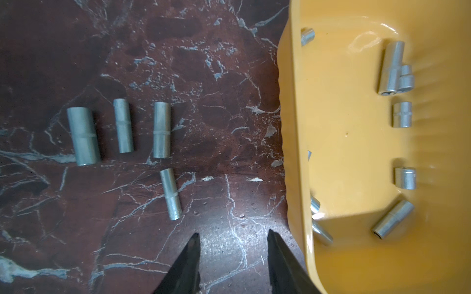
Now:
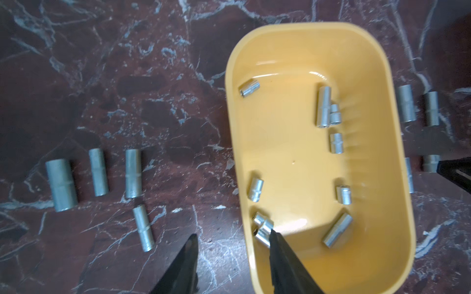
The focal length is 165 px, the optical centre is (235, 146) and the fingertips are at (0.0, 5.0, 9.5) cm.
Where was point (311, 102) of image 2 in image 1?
[374, 62]
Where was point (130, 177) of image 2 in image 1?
[159, 134]
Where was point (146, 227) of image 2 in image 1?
[173, 194]
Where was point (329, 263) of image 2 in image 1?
[379, 256]
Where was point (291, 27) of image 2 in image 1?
out of view
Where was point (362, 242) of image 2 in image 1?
[423, 235]
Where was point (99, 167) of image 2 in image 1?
[125, 120]
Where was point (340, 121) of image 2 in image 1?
[411, 86]
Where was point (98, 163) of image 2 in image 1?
[123, 116]
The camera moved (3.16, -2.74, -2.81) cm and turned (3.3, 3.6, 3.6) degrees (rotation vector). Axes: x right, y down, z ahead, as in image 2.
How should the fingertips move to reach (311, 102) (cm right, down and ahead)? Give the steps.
Same point in image 1: (374, 62)
Lens distortion: small
Without the rotation = (374, 62) rotated by (-3.3, -3.6, -3.6) degrees = (349, 70)
Shift in x = 349 − 311 = 38 px
Pixels from centre = 349 − 235 = 114 px
Depth = (focal length × move right − pixels from centre × move ahead) ÷ shift = (165 × 3.16 − 114 × (-2.81)) ÷ 38 = (521.4 − (-320.34)) ÷ 38 = 841.74 ÷ 38 = 22.2 cm
Right of the camera ≈ 10.2 cm
Down from the camera ≈ -5.5 cm
From the fingertips = (right, down, depth) − fingertips = (10.2, -5.5, 22.2) − (0.0, 5.0, 9.5) = (10.2, -10.5, 12.7) cm
Is that point where the fingertips would close? no
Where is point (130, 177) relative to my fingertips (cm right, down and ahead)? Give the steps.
Same point in image 1: (159, 134)
Lens distortion: small, but non-square pixels can throw off triangulation
Depth by eye ≈ 17.4 cm
Right of the camera ≈ -11.0 cm
Down from the camera ≈ 3.1 cm
From the fingertips = (right, down, depth) − fingertips = (-11.0, 3.1, 17.4) − (0.0, 5.0, 9.5) = (-11.0, -1.9, 7.9) cm
Is that point where the fingertips would close? no
